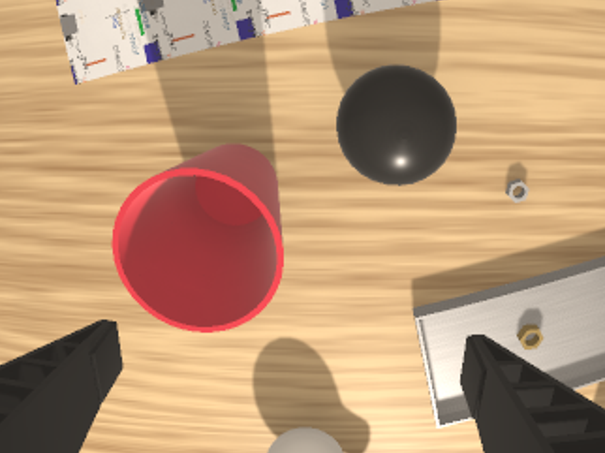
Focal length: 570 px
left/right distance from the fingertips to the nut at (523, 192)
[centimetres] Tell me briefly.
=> 13.6 cm right.
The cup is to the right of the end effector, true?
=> no
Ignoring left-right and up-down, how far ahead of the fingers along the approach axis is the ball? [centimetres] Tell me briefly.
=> Estimated 13.3 cm.
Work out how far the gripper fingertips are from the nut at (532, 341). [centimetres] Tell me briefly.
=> The fingertips are 27.6 cm from the nut at (532, 341).
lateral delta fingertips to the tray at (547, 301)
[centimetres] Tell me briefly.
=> Looks like 16.5 cm right.
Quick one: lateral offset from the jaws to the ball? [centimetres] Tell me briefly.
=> 4.5 cm right.
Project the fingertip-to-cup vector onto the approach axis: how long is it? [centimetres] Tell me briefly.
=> Close to 16.6 cm.
